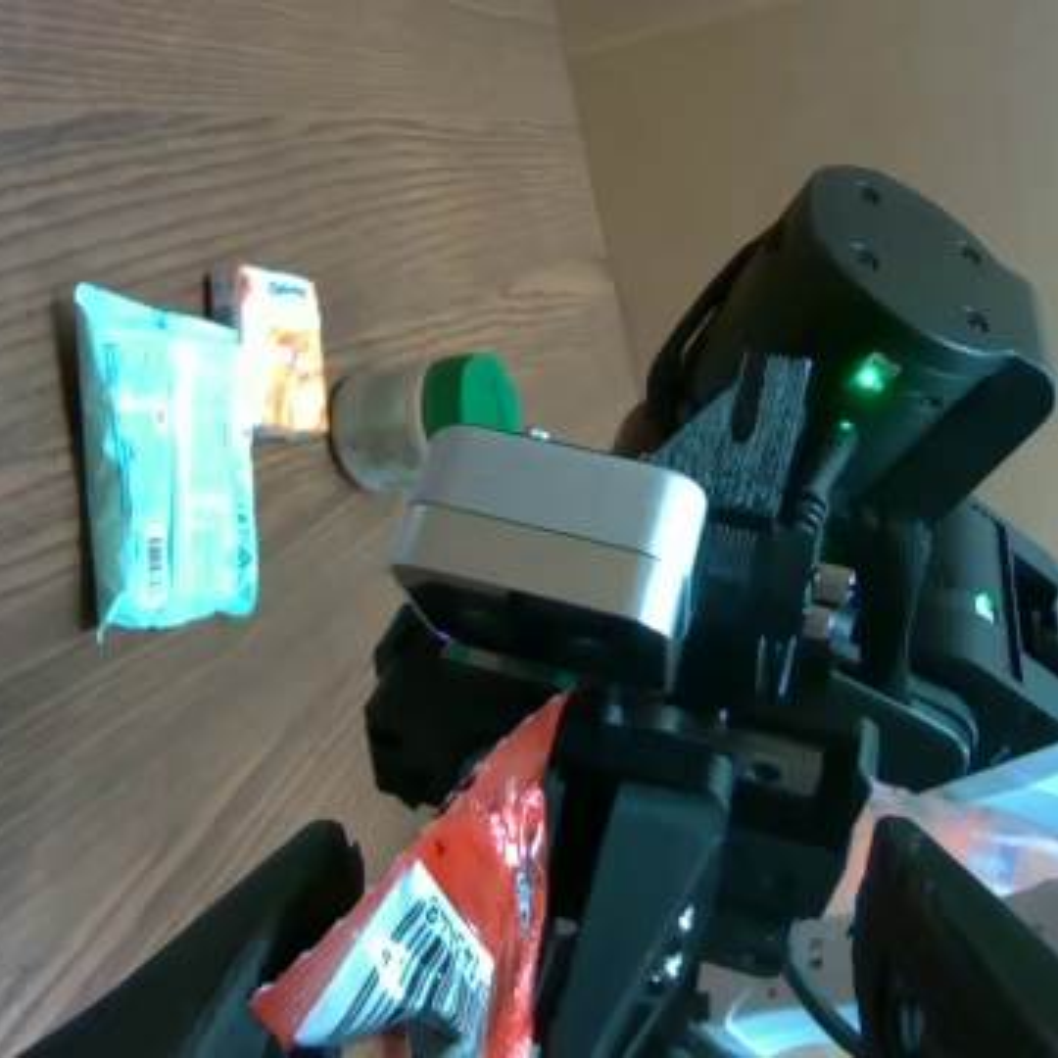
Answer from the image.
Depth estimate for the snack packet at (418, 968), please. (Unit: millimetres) 86
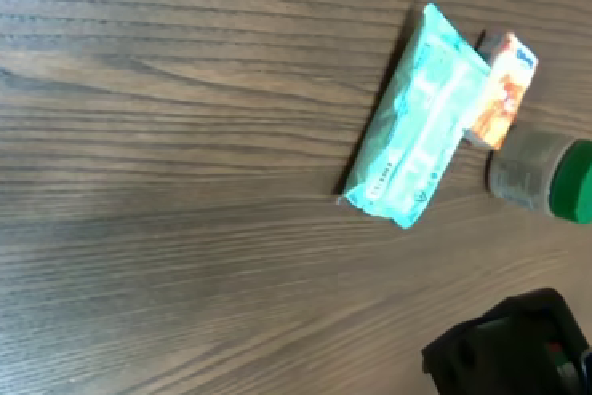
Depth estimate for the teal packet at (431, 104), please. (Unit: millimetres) 335
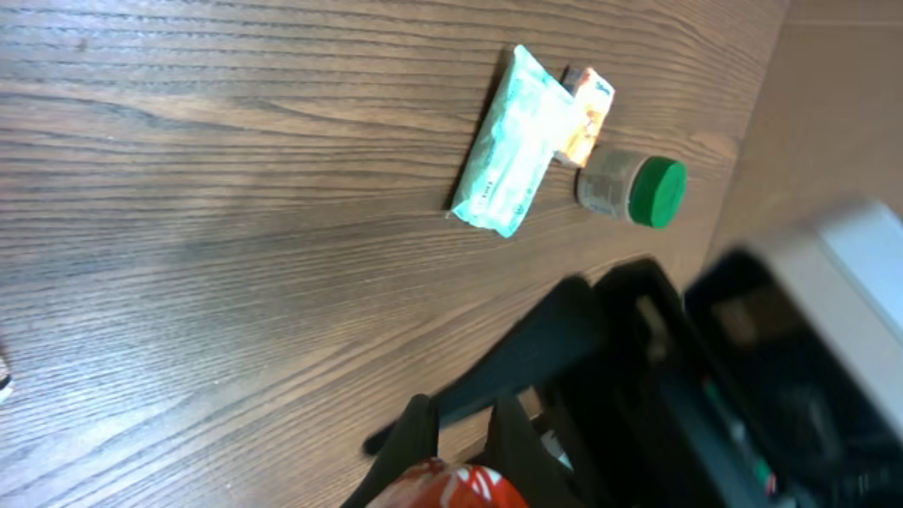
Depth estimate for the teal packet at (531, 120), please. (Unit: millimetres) 343
